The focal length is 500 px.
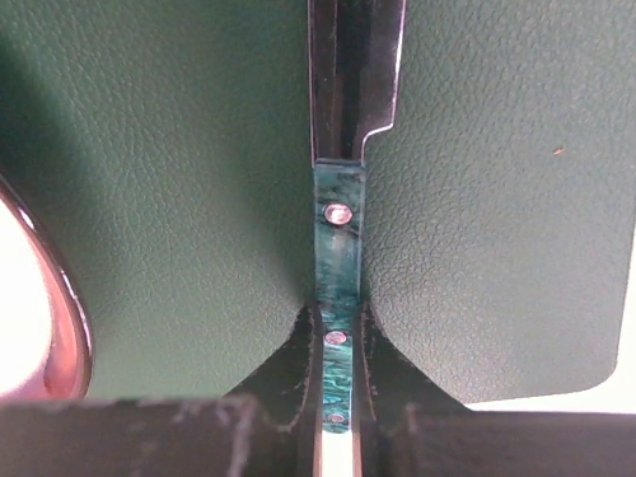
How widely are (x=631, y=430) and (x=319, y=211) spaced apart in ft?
0.310

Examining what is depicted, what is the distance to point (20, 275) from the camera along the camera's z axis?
0.449 feet

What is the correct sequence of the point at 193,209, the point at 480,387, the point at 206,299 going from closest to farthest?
the point at 193,209
the point at 206,299
the point at 480,387

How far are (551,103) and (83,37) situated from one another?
98 millimetres

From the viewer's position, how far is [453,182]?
4.63 inches

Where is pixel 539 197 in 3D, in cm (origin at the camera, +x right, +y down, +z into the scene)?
(5.4, -1.0, 11.8)

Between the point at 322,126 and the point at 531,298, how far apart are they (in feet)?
0.266

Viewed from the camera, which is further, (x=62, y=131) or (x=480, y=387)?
(x=480, y=387)

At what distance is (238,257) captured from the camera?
0.456ft

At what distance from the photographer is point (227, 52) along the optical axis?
10.2cm

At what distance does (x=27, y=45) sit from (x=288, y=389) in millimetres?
88

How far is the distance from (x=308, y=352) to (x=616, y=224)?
8.5 centimetres

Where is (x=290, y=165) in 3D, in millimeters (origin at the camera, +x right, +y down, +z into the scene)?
(-6, -17, 118)

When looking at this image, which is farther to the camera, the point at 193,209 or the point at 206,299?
the point at 206,299

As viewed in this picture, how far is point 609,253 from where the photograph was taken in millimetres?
128

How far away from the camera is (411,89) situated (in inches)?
4.07

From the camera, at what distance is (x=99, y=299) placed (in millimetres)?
156

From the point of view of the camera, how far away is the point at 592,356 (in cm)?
15.6

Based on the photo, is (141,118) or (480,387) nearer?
(141,118)

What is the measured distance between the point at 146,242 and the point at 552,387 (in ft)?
0.467

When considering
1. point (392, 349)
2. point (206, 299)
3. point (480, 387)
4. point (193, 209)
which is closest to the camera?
point (392, 349)

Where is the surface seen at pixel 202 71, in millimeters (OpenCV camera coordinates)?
(-24, -35, 105)

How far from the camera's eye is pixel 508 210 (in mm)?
121
